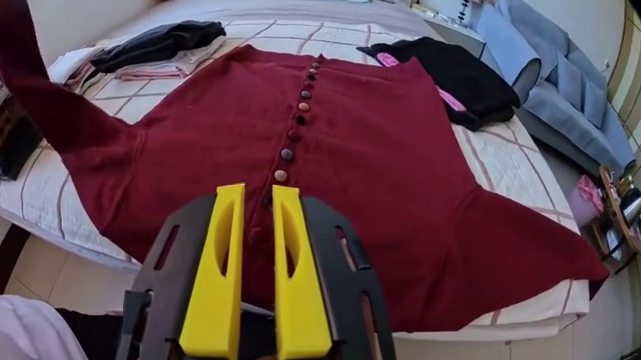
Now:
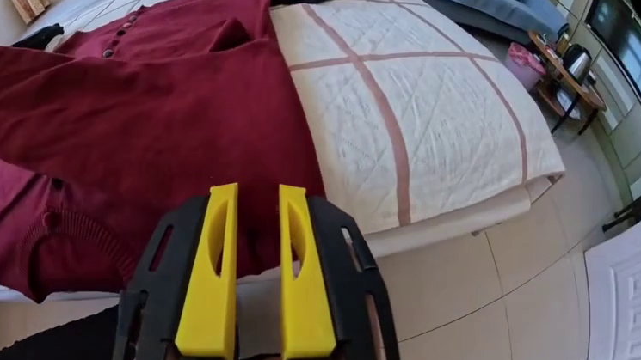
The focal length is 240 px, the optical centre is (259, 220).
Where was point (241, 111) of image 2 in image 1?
[437, 220]
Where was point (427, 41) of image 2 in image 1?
[535, 195]
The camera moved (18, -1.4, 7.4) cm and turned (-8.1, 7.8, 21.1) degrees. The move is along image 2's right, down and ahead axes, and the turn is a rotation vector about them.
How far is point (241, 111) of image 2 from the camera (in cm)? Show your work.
Same point in image 1: (437, 220)
Lens distortion: too large to triangulate
Depth by eye ≈ 19.6 cm
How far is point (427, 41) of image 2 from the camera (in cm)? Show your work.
Same point in image 1: (535, 195)
Lens distortion: too large to triangulate
Depth by eye ≈ 21.8 cm
